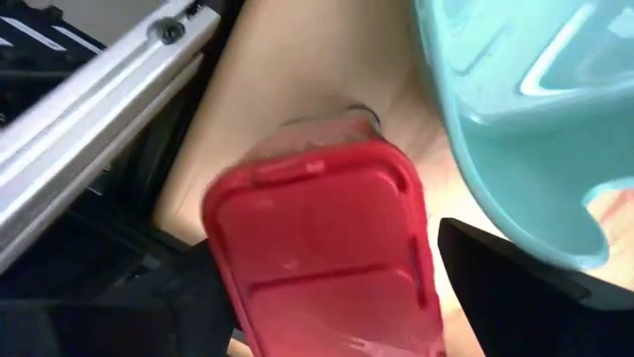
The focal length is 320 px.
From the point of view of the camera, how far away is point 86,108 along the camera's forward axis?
10.4 centimetres

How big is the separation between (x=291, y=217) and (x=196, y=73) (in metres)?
0.10

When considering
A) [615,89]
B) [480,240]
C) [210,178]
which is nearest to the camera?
[480,240]

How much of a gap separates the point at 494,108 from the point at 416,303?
9.4 cm

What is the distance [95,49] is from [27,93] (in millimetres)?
119

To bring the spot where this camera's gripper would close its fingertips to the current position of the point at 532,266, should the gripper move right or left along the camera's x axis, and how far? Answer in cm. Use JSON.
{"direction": "right", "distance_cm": 3.6}

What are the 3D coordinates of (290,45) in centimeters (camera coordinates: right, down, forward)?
(-1.1, -5.7, 13.8)

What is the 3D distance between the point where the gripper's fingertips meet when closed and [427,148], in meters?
0.06

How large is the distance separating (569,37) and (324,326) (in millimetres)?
135

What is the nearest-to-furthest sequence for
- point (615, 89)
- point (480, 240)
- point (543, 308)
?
point (543, 308), point (480, 240), point (615, 89)

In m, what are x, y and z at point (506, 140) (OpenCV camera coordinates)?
(0.073, -0.015, 0.123)

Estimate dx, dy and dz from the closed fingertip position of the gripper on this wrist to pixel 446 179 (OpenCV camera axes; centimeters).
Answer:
(4.9, -1.8, 3.9)

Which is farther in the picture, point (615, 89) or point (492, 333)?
point (615, 89)

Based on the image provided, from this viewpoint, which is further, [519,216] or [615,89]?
[615,89]

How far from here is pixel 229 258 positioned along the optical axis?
7.3cm

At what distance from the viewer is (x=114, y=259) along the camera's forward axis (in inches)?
5.57

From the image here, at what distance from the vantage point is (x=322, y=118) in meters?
0.14

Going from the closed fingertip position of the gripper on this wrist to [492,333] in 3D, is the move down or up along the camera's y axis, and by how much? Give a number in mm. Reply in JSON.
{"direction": "down", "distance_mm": 20}

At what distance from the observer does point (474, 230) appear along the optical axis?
92 mm

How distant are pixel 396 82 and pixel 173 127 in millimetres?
104

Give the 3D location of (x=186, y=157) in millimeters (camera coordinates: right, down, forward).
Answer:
(-65, -11, 161)

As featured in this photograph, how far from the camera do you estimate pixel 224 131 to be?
6.04 inches

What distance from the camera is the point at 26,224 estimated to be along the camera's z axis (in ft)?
0.31

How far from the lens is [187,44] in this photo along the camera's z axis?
0.13 m

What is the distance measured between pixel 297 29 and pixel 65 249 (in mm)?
133

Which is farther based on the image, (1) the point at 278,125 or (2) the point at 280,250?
(1) the point at 278,125

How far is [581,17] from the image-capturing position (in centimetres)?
11.7
